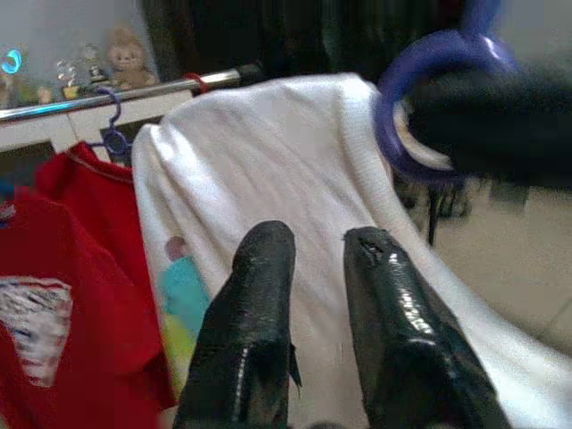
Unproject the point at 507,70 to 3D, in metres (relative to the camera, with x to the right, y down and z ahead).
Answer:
(0.068, -0.046, 0.112)

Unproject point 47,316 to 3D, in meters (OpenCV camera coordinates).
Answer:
(-0.368, 0.153, 0.546)

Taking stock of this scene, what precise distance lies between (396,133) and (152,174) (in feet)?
0.46

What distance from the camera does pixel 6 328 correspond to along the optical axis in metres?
0.56

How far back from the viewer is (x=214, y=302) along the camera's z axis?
0.228 feet

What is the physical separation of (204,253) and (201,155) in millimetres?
54

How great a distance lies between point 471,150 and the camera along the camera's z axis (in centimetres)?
11.7

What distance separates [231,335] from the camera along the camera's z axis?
6.0cm

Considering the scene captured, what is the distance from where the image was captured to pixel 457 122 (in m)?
0.12

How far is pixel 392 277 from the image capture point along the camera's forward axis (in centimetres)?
6.9

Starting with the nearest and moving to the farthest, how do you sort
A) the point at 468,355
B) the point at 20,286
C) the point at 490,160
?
the point at 468,355 < the point at 490,160 < the point at 20,286

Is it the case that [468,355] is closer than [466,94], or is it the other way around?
[468,355]

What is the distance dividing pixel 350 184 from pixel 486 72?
0.200 feet

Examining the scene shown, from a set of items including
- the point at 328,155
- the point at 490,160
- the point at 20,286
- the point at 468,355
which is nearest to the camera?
the point at 468,355

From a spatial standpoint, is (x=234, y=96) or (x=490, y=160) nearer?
(x=490, y=160)

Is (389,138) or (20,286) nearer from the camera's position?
(389,138)

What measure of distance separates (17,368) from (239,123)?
2.167 ft

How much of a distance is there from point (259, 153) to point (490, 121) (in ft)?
0.33

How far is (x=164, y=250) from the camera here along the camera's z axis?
202mm

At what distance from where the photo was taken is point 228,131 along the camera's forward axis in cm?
18.6

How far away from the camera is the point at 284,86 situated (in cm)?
16.6

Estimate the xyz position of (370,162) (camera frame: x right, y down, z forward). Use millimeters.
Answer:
(32, -22, 145)

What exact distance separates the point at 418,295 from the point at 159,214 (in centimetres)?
17.1
